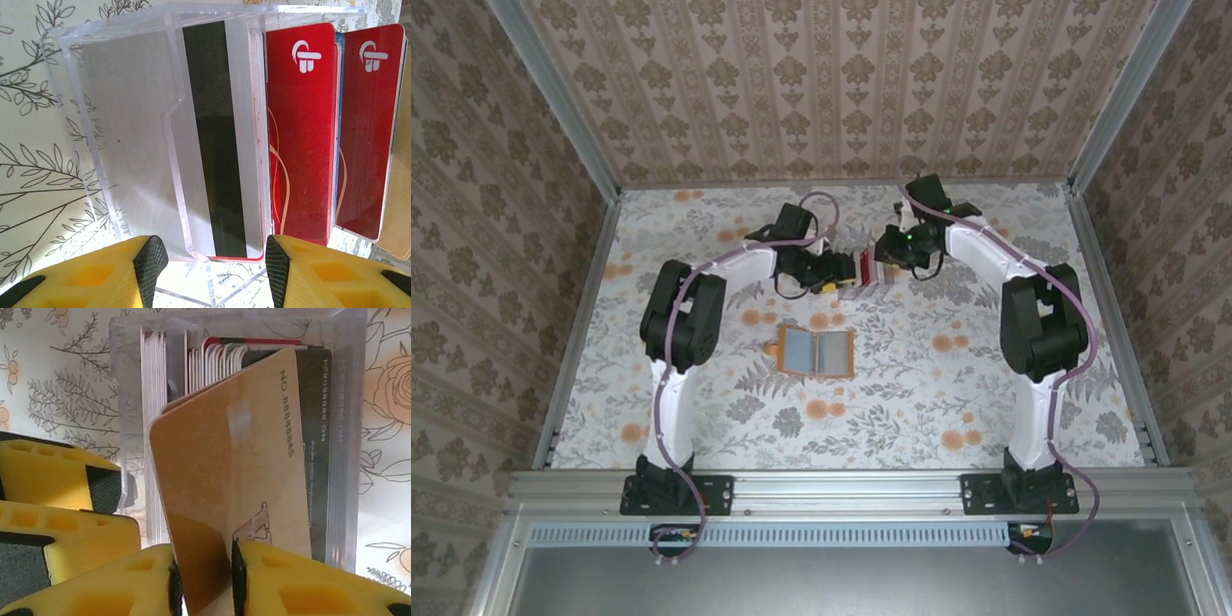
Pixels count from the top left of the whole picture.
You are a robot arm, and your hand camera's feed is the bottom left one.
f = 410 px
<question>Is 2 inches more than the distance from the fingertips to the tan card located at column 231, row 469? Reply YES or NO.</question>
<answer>YES</answer>
